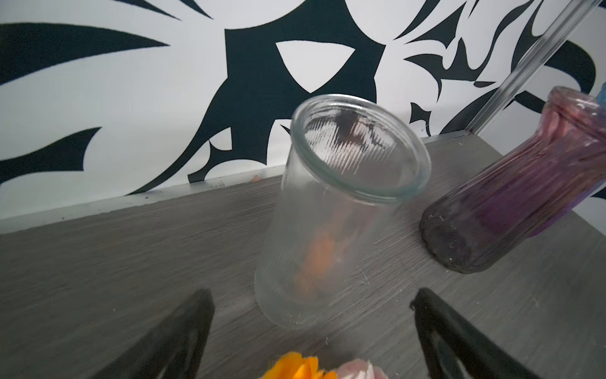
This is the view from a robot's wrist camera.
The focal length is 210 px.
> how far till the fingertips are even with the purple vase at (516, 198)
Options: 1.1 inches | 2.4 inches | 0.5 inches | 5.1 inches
5.1 inches
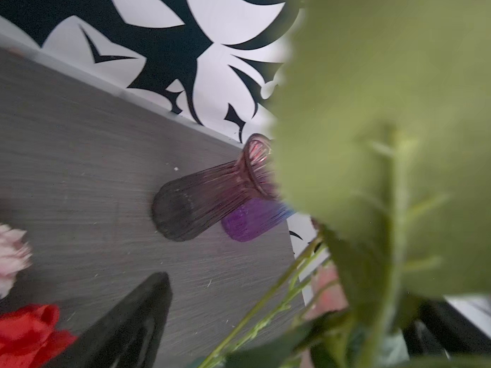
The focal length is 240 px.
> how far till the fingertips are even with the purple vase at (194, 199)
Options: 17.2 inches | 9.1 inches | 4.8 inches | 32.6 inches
9.1 inches
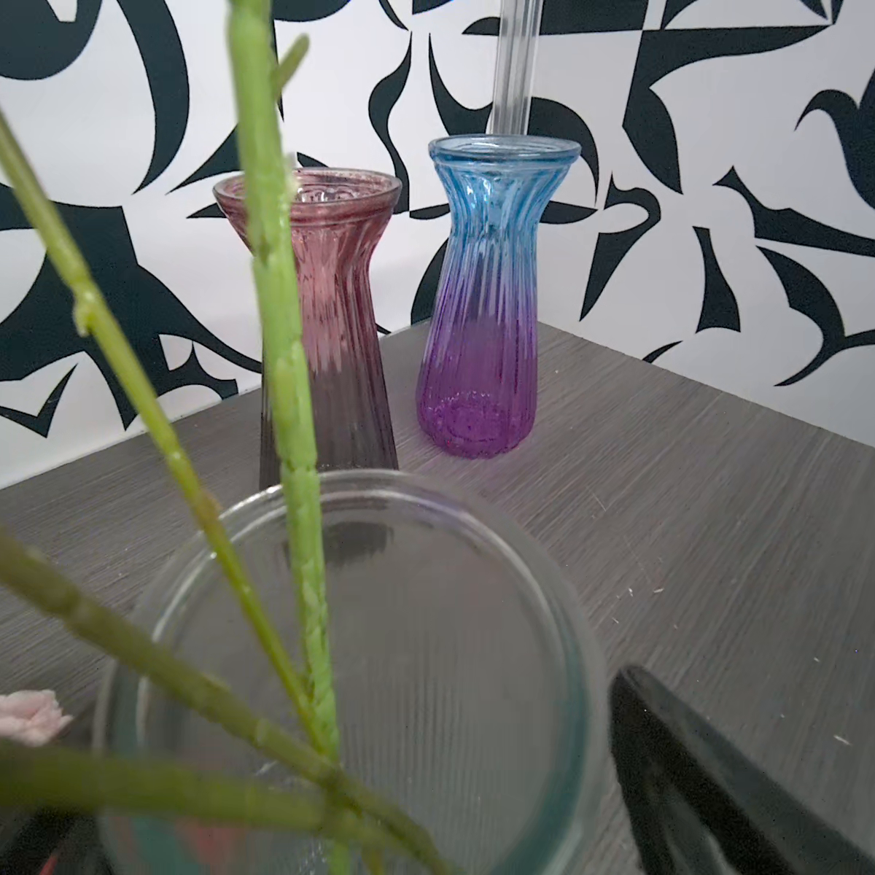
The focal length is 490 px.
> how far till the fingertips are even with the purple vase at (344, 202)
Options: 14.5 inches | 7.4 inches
7.4 inches
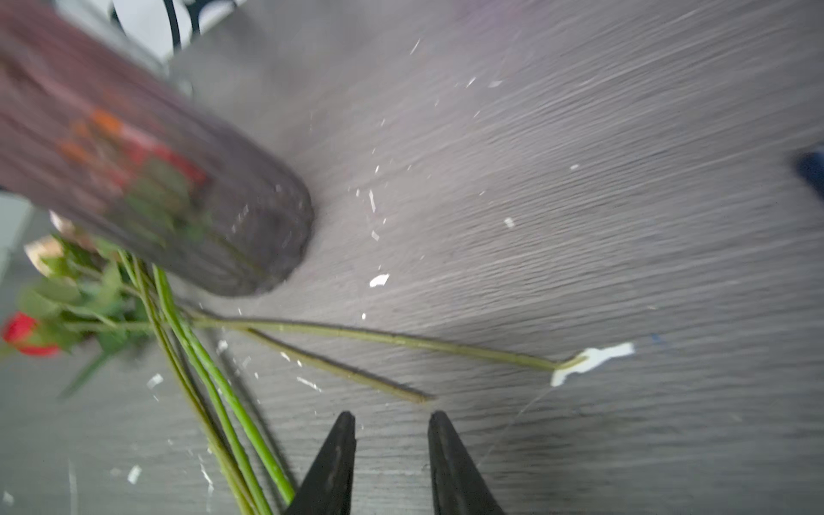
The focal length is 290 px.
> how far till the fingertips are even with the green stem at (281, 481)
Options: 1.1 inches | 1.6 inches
1.1 inches
